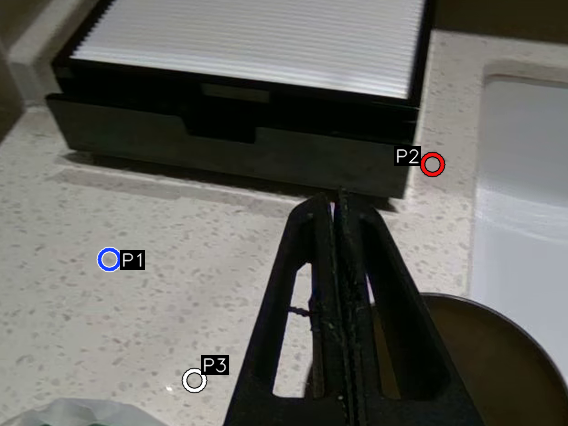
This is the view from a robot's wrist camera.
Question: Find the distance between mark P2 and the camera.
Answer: 378mm

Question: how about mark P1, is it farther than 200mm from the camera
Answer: yes

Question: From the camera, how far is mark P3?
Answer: 292mm

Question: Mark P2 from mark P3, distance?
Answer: 200mm

